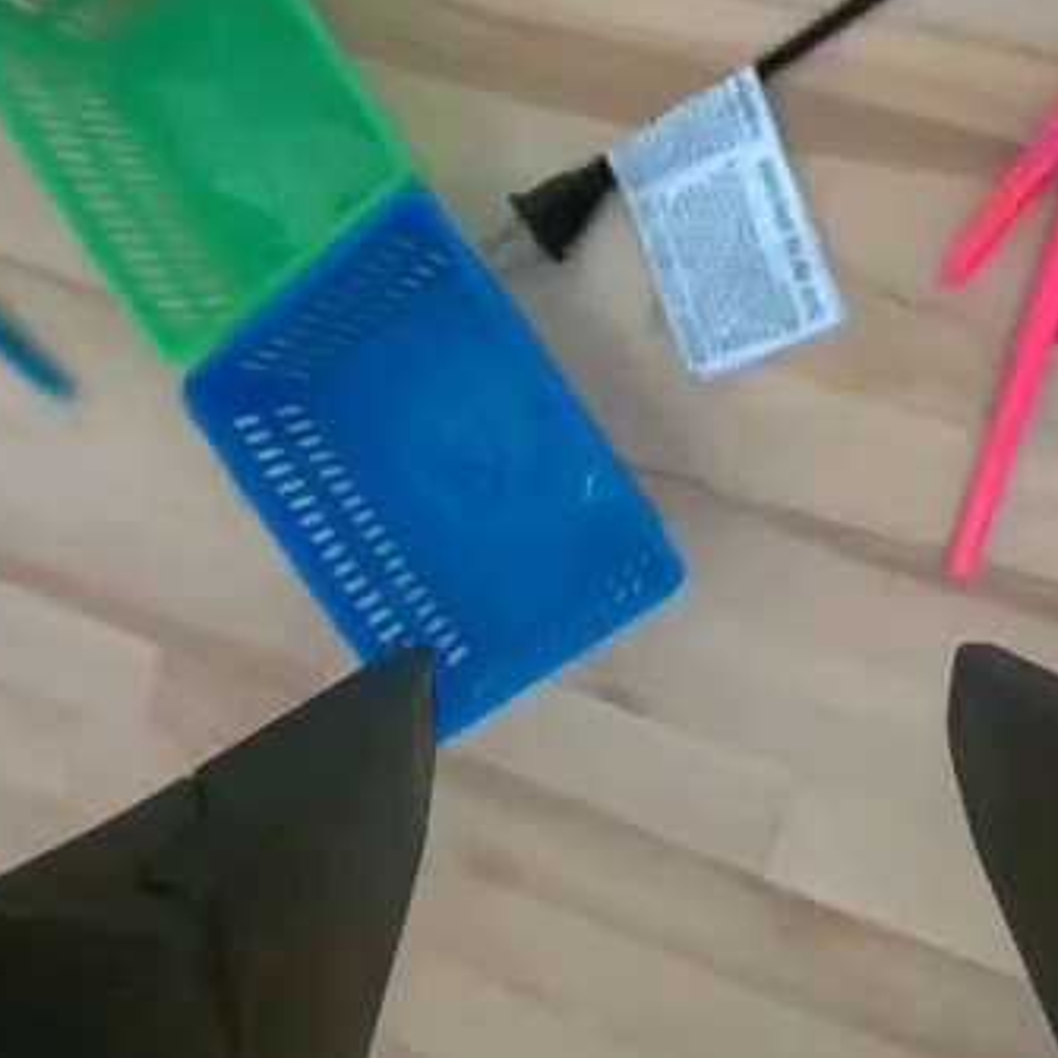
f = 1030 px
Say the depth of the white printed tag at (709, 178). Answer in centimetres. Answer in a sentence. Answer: The range from the camera to the white printed tag at (709, 178) is 34.9 cm.
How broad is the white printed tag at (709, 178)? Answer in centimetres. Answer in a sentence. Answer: The real-world width of the white printed tag at (709, 178) is close to 5.5 cm.
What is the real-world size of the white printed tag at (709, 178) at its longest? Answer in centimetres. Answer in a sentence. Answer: The object referred to as the white printed tag at (709, 178) is roughly 8.9 cm long.
